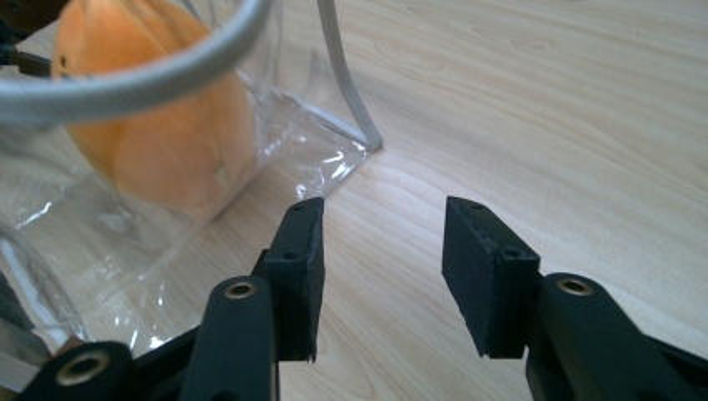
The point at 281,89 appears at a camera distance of 33.8 centimetres.
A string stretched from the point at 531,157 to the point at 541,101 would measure 5.6 centimetres.
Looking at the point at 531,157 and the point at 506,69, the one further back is the point at 506,69.
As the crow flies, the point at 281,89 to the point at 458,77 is 15.9 centimetres.
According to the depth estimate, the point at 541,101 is 27.8 centimetres from the camera.
